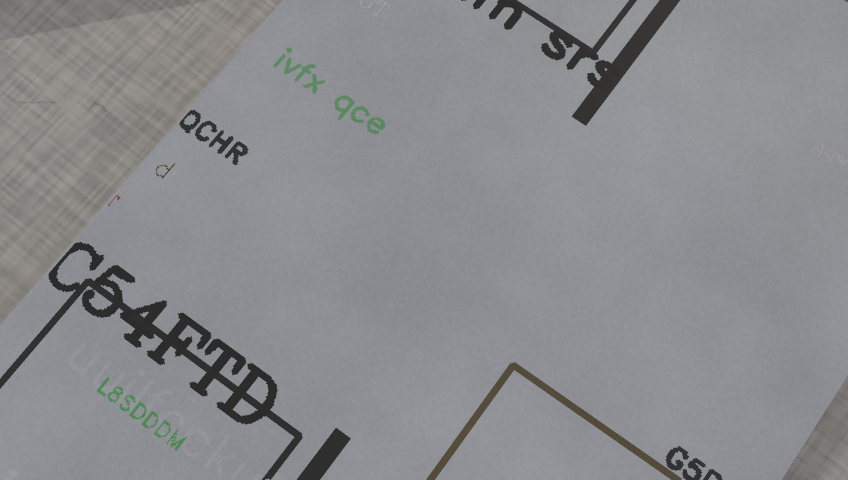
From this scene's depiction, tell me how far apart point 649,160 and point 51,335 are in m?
0.130

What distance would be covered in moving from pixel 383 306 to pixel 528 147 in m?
0.047

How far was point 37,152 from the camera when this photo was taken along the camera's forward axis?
0.309 meters

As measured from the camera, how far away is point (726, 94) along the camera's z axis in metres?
0.302

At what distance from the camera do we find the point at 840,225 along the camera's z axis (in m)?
0.292

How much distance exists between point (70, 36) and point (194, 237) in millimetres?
65

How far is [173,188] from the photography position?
0.956 ft

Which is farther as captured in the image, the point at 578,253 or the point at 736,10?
the point at 736,10

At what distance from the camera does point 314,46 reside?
30.3cm

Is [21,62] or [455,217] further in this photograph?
[21,62]

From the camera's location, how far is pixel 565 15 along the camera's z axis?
0.308 metres

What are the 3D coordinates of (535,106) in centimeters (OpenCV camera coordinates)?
(2.4, -2.9, 30.0)

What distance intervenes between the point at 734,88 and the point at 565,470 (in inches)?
3.66

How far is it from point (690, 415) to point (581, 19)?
0.091m

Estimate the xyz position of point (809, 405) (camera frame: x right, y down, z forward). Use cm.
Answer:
(7.8, 3.3, 27.9)

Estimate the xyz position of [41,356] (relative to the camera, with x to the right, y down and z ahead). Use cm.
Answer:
(-7.7, 2.3, 27.8)

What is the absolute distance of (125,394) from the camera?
27.6 centimetres

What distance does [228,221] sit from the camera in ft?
0.949

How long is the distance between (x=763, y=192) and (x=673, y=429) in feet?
0.183

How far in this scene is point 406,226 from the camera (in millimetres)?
290

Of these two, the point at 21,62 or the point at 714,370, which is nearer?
the point at 714,370
